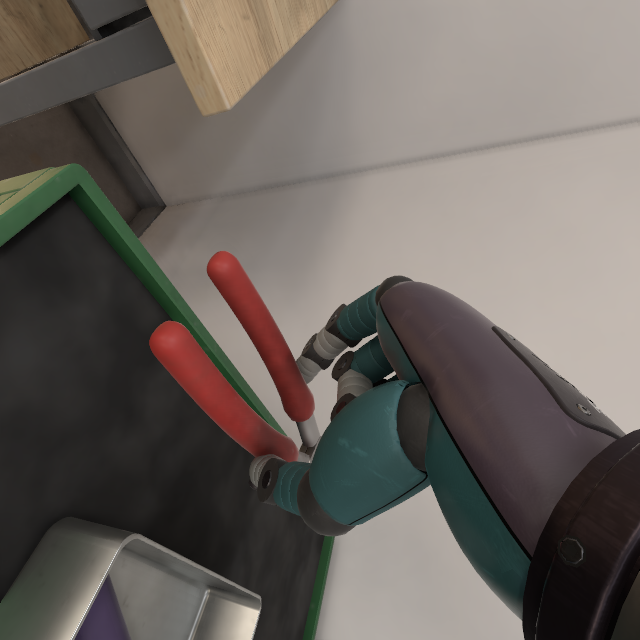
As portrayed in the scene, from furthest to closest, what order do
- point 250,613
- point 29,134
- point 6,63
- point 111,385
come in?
point 29,134
point 6,63
point 250,613
point 111,385

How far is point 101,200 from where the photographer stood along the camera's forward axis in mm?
187

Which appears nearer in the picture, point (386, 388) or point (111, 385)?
point (386, 388)

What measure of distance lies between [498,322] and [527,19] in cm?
65.7

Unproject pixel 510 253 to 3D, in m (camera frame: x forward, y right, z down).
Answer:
(0.705, 0.349, -0.122)

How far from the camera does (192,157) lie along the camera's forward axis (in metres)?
1.218

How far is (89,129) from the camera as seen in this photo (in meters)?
1.217

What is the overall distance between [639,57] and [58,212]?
3.604 ft

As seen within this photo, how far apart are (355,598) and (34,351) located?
0.416 m

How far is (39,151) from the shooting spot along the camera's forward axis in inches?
42.85

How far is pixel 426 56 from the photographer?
0.873 metres

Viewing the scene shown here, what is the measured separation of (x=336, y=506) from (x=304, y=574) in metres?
0.367

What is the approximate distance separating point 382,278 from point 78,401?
2.101 ft

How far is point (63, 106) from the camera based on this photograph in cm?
115.5

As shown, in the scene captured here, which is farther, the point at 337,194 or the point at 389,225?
the point at 337,194

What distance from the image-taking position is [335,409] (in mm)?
162

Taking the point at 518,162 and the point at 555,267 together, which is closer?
the point at 555,267

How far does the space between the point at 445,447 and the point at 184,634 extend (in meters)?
0.258

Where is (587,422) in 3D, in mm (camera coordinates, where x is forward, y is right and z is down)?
(77, 54, 21)

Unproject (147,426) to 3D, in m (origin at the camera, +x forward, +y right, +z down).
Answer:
(0.221, -0.099, 0.061)

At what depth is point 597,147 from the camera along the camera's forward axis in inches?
33.30

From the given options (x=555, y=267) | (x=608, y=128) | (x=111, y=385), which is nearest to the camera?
(x=111, y=385)

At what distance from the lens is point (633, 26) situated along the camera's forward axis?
0.755 metres
